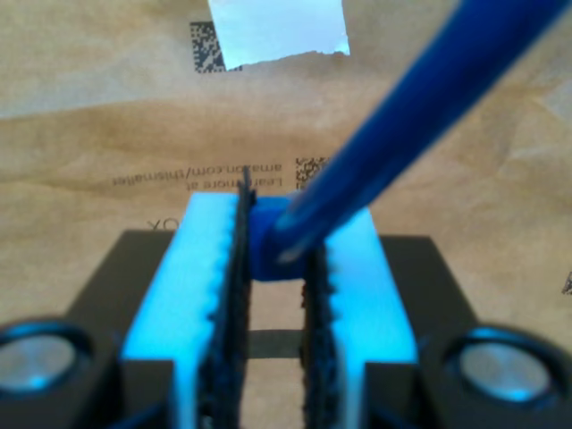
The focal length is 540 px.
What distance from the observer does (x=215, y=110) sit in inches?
9.21

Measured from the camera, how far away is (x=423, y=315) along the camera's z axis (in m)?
0.074

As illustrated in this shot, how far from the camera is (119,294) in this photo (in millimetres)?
77
